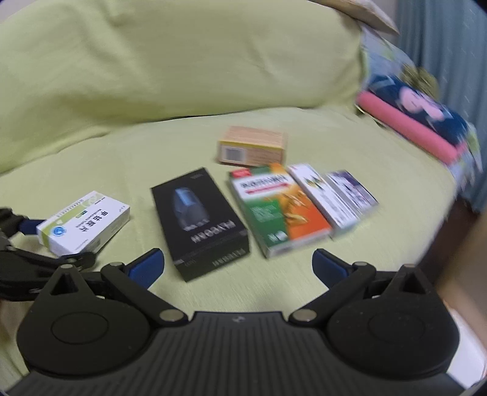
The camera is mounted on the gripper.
Q: the black FLYCO box at <205, 235> how wide
A: 15.1 cm
B: 30.2 cm
C: 7.5 cm
D: 60.6 cm
A: C: 7.5 cm
Q: What's the distance to the black FLYCO box at <205, 235> from the camera position?
A: 71.9 cm
B: 11.8 cm
C: 21.5 cm
D: 39.3 cm
A: C: 21.5 cm
Q: How much distance separates the camera from the white narrow box at <85, 224>?
A: 22.9 cm
B: 8.5 cm
C: 37.6 cm
D: 13.9 cm
A: A: 22.9 cm
Q: Give the 3D distance separating the tan box at <242, 145> and the white narrow box at <85, 224>.
A: 25.8 cm
B: 47.5 cm
A: A: 25.8 cm
